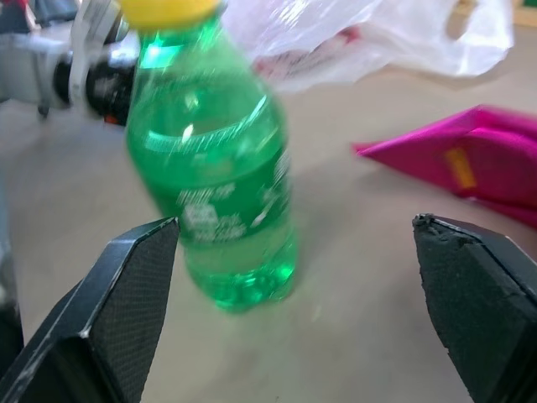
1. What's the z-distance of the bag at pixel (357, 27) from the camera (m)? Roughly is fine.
Approximately 0.35 m.
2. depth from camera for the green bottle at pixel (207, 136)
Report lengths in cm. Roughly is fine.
Approximately 11 cm.
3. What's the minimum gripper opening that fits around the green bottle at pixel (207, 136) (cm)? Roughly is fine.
Approximately 6 cm.
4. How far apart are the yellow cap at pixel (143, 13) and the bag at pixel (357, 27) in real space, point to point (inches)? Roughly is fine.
Approximately 12 in.
